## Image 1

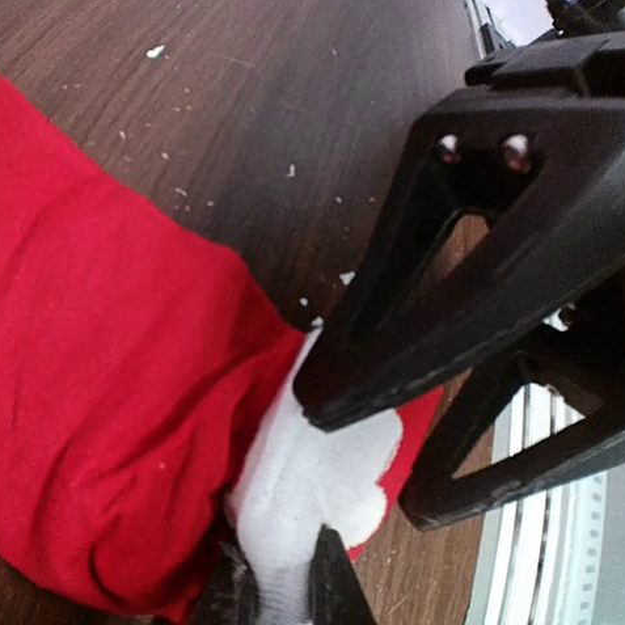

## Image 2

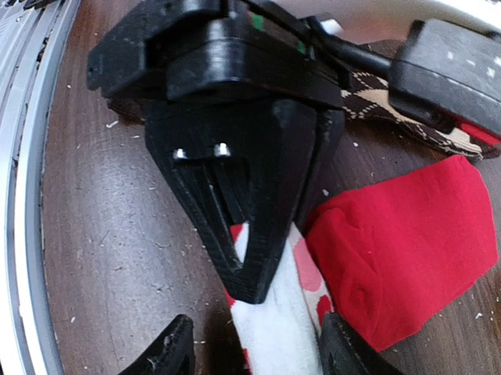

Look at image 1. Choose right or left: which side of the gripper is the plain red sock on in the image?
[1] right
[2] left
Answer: 2
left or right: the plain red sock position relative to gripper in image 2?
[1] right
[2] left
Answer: 1
